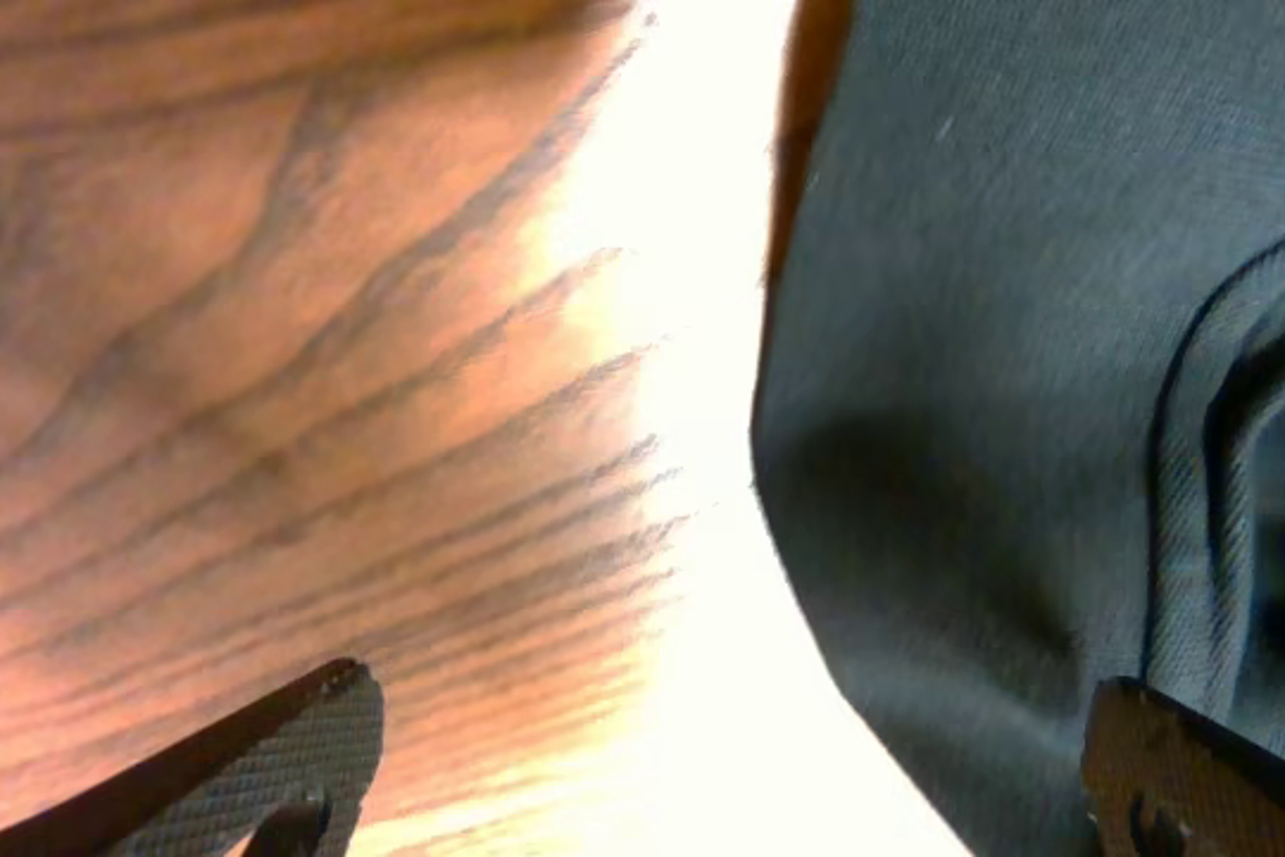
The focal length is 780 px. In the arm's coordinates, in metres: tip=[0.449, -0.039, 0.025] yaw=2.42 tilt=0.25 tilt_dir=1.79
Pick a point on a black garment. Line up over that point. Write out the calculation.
Black garment: at (1141, 186)
Going straight down, the gripper lands at: (691, 536)
Offset right in the image ≈ 0.058 m
Offset up in the image ≈ 0.054 m
Image right, in the arm's axes = (cos(yaw), sin(yaw)) = (cos(2.42), sin(2.42)) = (-0.751, 0.661)
Image up, in the arm's axes = (-sin(yaw), cos(yaw)) = (-0.661, -0.751)
Move = offset right * image right + offset up * image up = 0.058 * (-0.751, 0.661) + 0.054 * (-0.661, -0.751) = (-0.079, -0.002) m
Goal = tip + move = (0.449, -0.039) + (-0.079, -0.002) = (0.370, -0.041) m
Length of the move = sqrt((-0.079)^2 + (-0.002)^2) = 0.079 m
Already lined up (within 0.02 m)? 0.079 >= 0.02, so no
